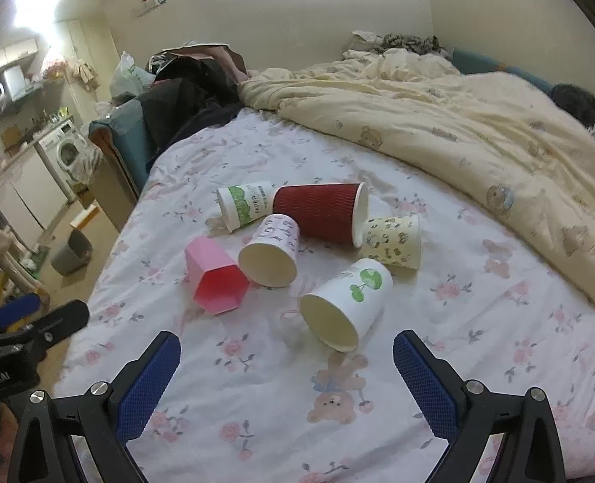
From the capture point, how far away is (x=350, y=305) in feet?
0.697

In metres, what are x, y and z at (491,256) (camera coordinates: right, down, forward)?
(0.267, 0.014, 0.283)

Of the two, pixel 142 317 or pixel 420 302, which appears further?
pixel 142 317

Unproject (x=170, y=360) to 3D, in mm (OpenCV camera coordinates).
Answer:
(-55, 51, 95)

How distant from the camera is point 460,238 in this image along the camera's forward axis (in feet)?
1.028

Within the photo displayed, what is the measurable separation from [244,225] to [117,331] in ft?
0.823

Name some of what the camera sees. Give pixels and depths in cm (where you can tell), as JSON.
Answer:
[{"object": "green band", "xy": [242, 205]}, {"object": "dark red ribbed cup", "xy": [318, 211], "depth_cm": 32.2}, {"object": "floral bed sheet", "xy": [255, 422], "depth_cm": 19.8}, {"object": "cream quilt", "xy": [487, 118], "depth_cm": 47.0}, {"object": "pink hexagonal cup", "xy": [217, 278], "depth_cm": 26.9}]

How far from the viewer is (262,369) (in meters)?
0.242

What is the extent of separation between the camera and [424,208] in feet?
1.191

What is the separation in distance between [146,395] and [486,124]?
28.84 inches

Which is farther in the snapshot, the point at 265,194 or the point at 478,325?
the point at 265,194

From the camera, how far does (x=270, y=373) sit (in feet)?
0.781

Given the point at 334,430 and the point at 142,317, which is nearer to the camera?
the point at 334,430

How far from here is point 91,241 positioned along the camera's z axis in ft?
4.309

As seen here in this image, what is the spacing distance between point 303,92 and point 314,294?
0.652 meters

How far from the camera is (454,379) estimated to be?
0.068 meters

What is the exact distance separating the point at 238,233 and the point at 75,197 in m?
2.775

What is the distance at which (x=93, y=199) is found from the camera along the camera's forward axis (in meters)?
0.887
